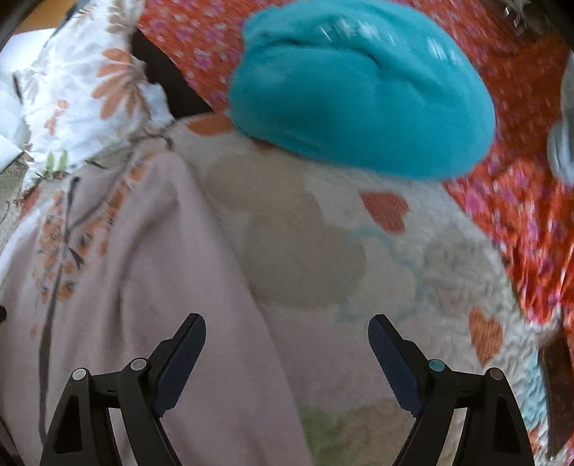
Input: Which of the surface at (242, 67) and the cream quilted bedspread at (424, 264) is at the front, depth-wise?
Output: The cream quilted bedspread at (424, 264).
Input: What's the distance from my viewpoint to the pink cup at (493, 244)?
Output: Not in frame.
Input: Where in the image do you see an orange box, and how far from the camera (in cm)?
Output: Not in this picture.
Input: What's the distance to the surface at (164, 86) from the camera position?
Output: 34.2 cm.
